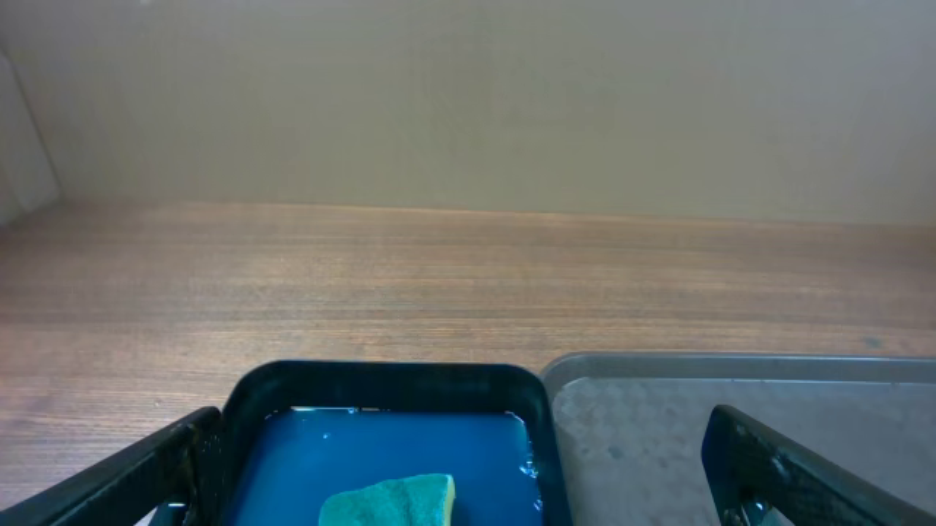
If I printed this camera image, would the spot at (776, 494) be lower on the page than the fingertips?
Yes.
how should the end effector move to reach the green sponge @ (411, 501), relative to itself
Left: 1.1 inches, down: 5.2 inches, forward: 3.3 inches.
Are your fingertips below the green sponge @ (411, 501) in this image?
No.
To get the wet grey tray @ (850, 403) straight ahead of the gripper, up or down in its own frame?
Down.
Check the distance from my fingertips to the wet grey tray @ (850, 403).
About 14.6 inches.
